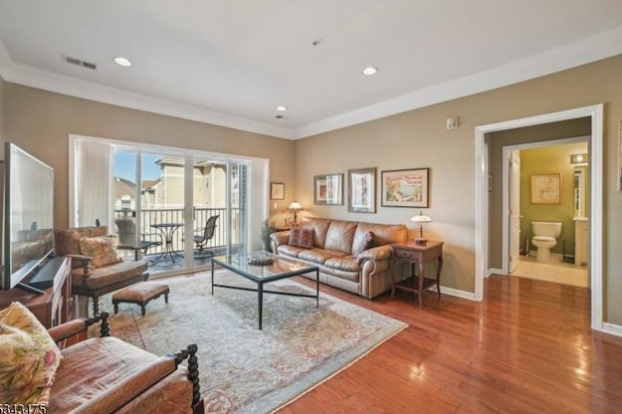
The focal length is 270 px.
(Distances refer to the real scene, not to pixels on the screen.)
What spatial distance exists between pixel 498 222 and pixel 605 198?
92.7 inches

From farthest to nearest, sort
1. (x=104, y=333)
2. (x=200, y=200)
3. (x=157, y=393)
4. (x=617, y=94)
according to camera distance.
1. (x=200, y=200)
2. (x=617, y=94)
3. (x=104, y=333)
4. (x=157, y=393)

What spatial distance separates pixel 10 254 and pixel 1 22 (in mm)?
2384

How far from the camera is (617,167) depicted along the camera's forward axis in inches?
104

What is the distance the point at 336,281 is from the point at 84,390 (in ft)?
10.1

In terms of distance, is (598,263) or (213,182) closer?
(598,263)

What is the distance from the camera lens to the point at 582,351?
94.1 inches

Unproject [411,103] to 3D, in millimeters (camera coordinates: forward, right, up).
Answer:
(4145, 1527, 1568)

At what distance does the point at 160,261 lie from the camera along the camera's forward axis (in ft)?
17.7

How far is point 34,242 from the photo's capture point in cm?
211

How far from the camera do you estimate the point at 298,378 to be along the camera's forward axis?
2034 millimetres

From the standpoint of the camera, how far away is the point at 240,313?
3136 millimetres

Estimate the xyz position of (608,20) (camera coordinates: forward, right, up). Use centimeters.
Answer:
(242, 263, 165)

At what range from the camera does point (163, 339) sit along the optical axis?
2547 mm

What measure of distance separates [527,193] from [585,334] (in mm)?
4701

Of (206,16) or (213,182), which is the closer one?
(206,16)

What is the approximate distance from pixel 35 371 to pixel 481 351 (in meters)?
2.95

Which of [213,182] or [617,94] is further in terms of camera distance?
[213,182]

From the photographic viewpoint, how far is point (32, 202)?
6.89 feet

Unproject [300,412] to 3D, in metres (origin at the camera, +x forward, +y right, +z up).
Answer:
(1.73, -0.07, -1.30)

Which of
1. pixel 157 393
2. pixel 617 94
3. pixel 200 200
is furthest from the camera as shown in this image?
pixel 200 200

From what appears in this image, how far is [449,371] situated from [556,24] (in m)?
3.16

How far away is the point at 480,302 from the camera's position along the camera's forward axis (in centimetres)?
358
